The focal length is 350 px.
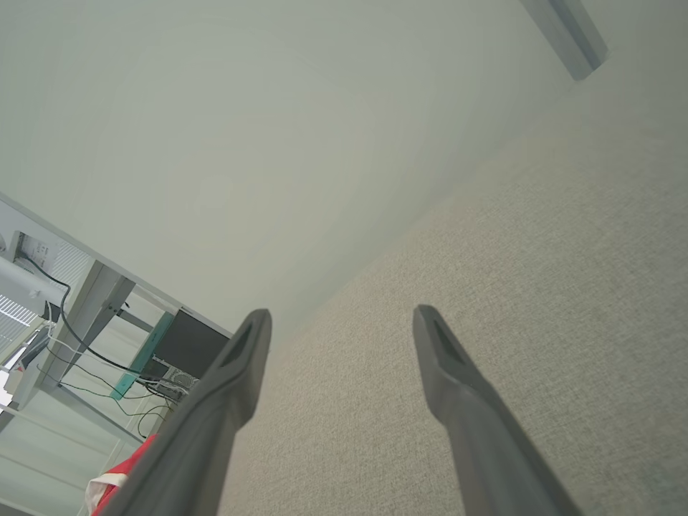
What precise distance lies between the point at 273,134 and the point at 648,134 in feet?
1.91

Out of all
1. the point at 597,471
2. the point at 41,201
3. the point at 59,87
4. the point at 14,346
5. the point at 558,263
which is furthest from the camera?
the point at 14,346

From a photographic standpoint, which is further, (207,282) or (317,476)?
(207,282)

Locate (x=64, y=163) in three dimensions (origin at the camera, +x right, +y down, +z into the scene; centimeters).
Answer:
(-57.8, -19.7, 72.5)

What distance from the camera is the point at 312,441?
300 millimetres

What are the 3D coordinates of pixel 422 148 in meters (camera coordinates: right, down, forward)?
(0.146, -0.203, 0.679)

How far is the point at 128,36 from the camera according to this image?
0.61 m

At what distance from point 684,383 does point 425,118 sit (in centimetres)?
59.8

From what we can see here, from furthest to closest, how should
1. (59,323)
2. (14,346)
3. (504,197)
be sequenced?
(14,346) > (59,323) > (504,197)

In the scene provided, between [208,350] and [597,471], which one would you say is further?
[208,350]

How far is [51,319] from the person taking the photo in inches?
43.72

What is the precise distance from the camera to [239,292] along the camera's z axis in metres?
0.90

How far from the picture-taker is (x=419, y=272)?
0.34 metres

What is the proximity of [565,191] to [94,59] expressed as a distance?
0.76m

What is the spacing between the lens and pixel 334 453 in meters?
0.27

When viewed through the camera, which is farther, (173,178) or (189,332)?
(189,332)

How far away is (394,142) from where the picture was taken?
679mm

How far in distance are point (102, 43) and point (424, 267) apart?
0.67 metres

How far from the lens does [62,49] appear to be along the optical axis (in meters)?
0.61

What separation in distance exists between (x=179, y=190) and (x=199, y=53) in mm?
270

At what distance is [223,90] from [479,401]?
71.3 centimetres

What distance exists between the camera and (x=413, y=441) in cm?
21.8

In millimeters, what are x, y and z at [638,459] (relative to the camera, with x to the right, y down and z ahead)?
(116, 79, 130)
